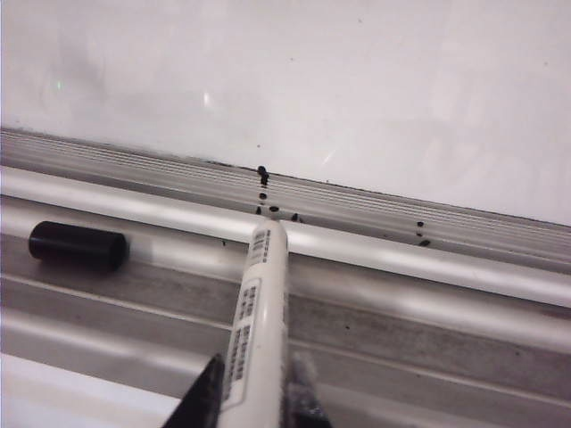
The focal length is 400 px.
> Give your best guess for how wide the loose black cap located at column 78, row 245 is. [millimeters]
Approximately 15 mm
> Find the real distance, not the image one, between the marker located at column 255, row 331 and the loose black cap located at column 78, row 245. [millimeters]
Approximately 90 mm
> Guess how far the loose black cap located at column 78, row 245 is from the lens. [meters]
Approximately 0.155 m
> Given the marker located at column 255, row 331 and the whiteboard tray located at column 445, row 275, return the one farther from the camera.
The whiteboard tray
